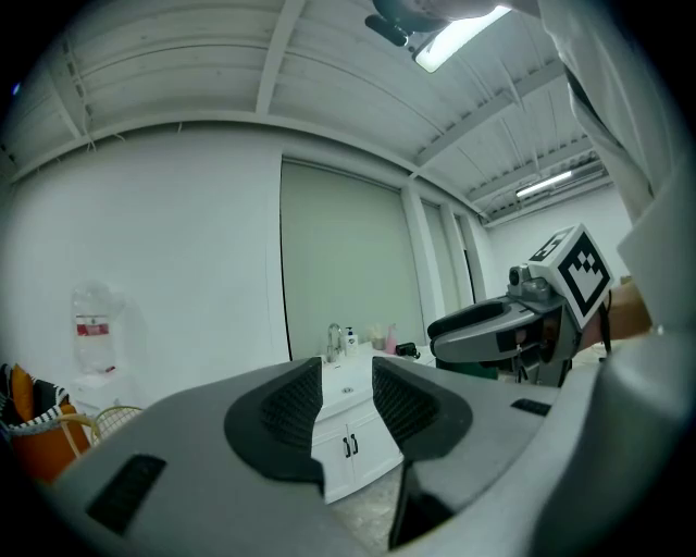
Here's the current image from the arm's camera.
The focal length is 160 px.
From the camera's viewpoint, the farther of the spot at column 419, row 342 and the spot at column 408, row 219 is the spot at column 408, row 219.
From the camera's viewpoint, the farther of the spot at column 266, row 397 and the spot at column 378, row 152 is the spot at column 378, row 152.
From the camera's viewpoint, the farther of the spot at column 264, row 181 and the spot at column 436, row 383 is the spot at column 264, row 181.
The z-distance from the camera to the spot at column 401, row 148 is 5.6 ft.
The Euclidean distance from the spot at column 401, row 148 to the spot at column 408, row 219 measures 3.0 ft.
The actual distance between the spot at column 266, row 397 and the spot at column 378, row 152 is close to 7.0 ft.
